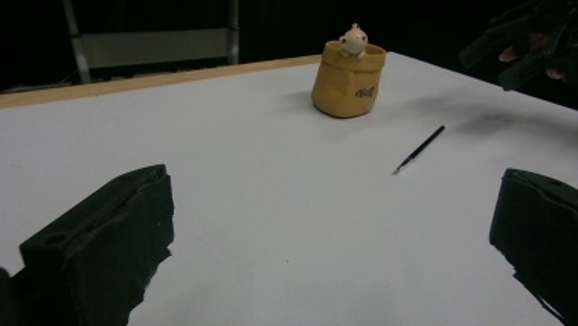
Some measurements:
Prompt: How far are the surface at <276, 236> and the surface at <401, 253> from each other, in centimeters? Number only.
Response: 8.7

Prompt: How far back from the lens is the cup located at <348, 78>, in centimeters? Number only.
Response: 38.1

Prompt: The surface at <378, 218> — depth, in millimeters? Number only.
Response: 255

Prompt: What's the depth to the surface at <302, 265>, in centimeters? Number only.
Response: 20.9

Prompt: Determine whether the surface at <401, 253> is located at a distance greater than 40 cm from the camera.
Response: Nope

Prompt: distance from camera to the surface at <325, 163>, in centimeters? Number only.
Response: 31.5

